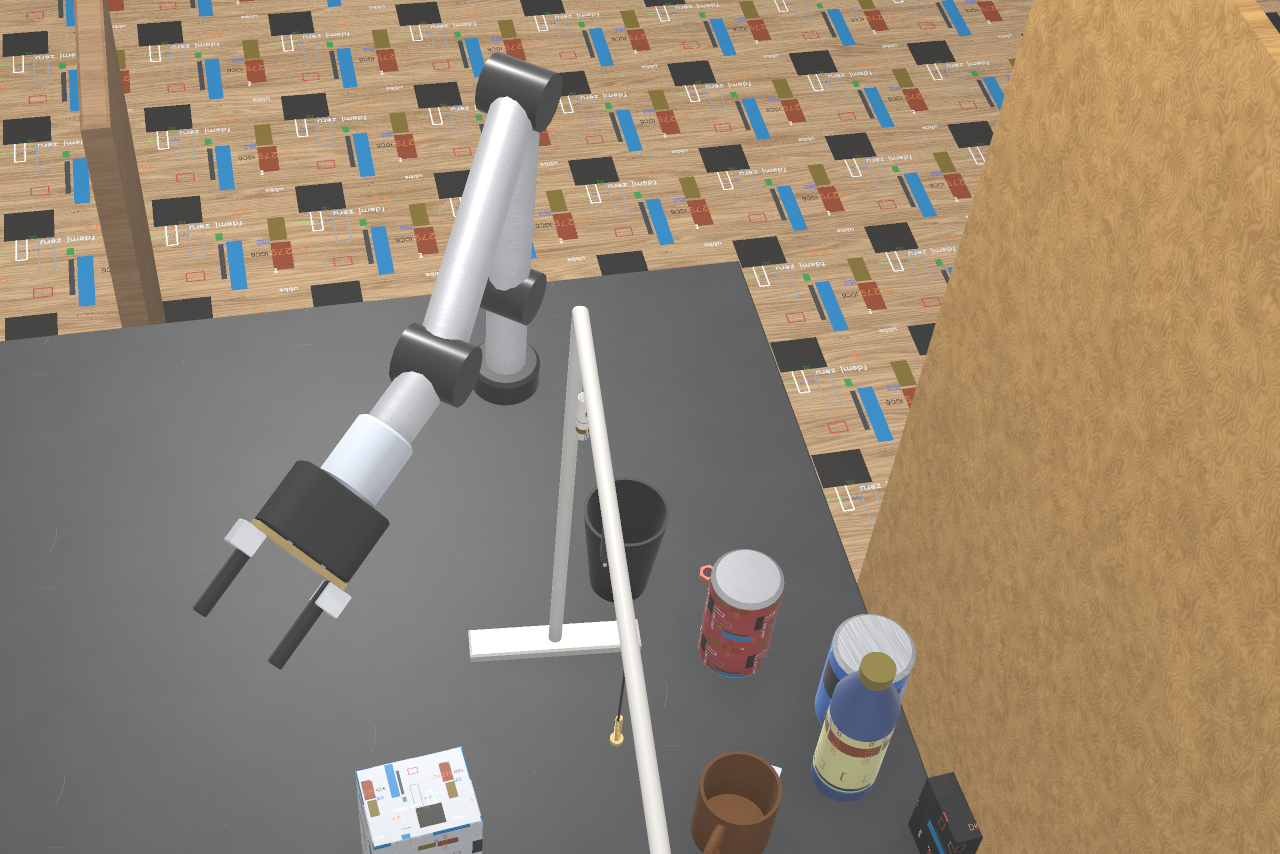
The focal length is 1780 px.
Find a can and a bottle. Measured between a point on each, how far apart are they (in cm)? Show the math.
Can: pixel (740, 612), depth ≈ 157.5 cm
Bottle: pixel (857, 730), depth ≈ 149.5 cm
Gap across the image ≈ 13.1 cm
Depth gap = 157.5 − 149.5 = 8.0 cm
Total distance = √(gap across the image² + depth gap²) = √(13.1² + 8.0²) = 15.3 cm
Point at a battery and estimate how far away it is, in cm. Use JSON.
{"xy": [581, 419], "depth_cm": 129.8}
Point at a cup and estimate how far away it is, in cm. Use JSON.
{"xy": [637, 526], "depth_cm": 170.2}
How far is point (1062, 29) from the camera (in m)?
1.777
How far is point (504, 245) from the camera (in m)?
1.696
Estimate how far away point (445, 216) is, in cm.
338.4
